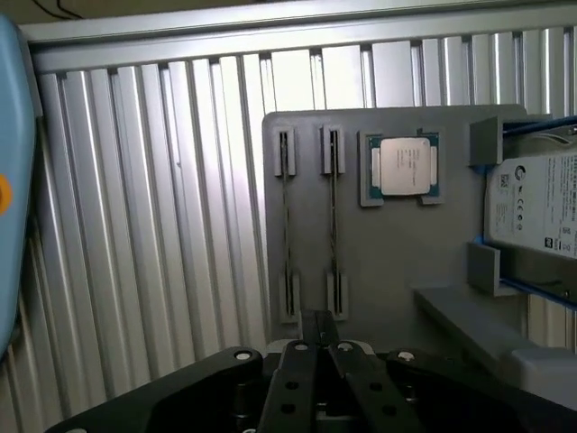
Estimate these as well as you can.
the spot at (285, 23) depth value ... 10.9 inches
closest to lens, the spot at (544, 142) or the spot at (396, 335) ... the spot at (544, 142)
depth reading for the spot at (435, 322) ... 11.4 inches
